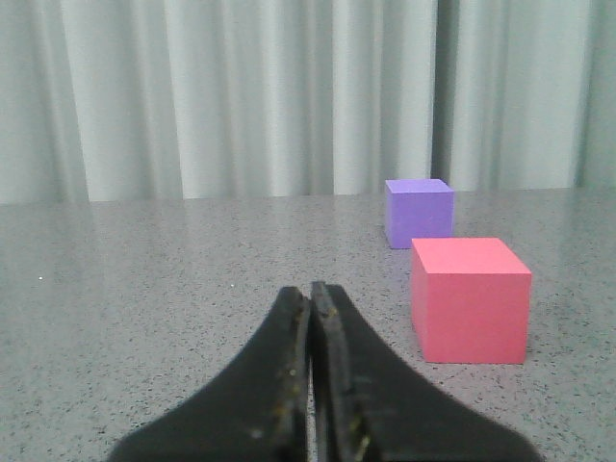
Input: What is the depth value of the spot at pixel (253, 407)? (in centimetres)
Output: ~6.6 centimetres
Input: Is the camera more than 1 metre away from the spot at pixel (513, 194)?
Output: No
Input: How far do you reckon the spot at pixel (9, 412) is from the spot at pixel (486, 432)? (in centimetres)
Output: ~29.1 centimetres
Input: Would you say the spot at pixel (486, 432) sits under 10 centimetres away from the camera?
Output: Yes
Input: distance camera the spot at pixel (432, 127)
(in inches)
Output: ~27.9 inches
